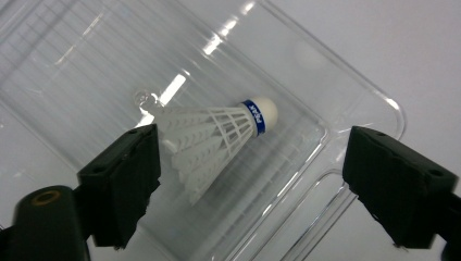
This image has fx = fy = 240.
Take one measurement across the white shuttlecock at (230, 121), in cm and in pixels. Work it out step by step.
Actual size ≈ 7.4 cm
Edges: (172, 152), (271, 101)
Size in the image = √((271 − 172)² + (152 − 101)²) = 111 px
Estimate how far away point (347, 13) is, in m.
0.185
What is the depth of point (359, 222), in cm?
17.6
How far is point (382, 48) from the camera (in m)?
0.183
